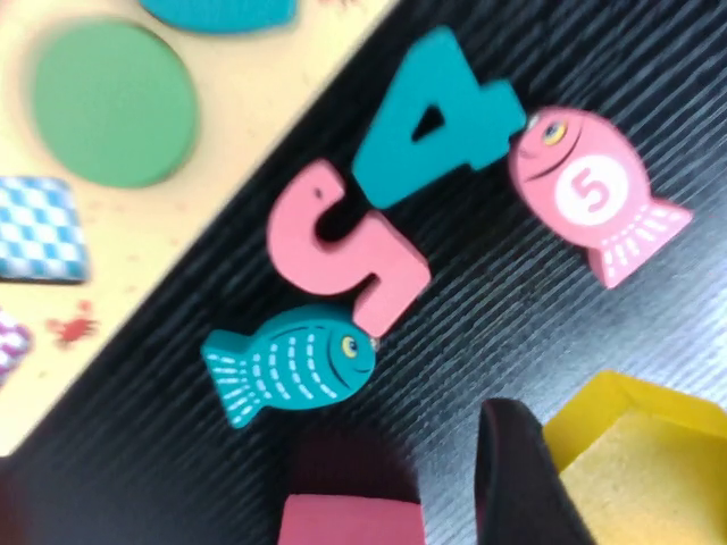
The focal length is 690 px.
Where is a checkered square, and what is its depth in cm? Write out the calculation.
Position in the image: (41, 235)
Edges: (44, 177), (44, 279)
Apparent size = 279 - 177 = 102 px
Real size ~ 2.3 cm
Distance from the camera = focal length * real size / apparent size = 690 * 2.3 / 102 = 15.6 cm
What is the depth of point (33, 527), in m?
0.180
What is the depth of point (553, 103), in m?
0.151
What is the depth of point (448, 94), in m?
0.141
